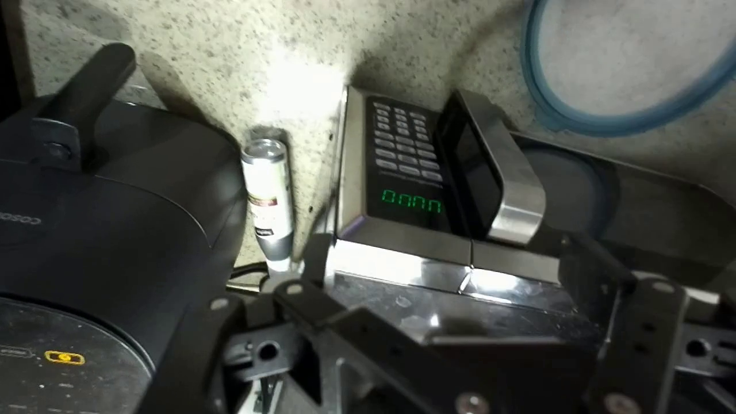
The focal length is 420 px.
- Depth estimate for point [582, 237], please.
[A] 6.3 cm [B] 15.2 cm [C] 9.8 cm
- [B]
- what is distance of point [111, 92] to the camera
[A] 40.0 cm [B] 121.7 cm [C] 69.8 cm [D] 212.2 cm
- [A]
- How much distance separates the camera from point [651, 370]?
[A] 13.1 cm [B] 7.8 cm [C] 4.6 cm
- [B]
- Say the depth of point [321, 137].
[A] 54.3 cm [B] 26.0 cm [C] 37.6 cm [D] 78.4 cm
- [A]
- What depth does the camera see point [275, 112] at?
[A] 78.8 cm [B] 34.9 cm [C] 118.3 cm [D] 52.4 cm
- [D]
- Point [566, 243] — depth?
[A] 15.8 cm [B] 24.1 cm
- [A]
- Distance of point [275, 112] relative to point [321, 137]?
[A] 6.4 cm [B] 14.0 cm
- [A]
